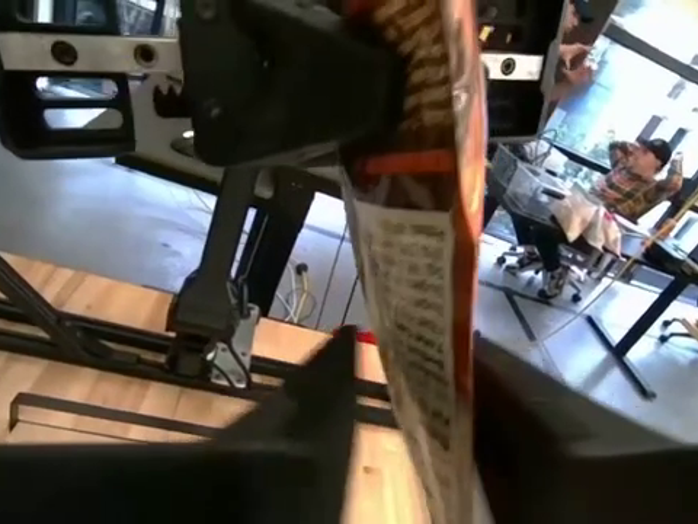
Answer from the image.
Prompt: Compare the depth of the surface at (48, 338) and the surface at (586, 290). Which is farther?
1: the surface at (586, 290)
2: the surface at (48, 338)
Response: 1

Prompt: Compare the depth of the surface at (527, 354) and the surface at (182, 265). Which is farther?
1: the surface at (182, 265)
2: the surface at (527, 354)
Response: 2

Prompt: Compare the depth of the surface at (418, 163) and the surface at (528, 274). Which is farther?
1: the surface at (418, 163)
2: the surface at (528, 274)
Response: 2

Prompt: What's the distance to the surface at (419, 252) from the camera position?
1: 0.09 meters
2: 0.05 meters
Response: 1

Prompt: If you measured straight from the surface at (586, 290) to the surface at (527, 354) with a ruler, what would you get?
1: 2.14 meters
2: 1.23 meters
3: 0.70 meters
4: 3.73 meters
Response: 2

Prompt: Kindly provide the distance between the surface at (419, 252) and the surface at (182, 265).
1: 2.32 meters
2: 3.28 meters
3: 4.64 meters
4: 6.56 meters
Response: 1

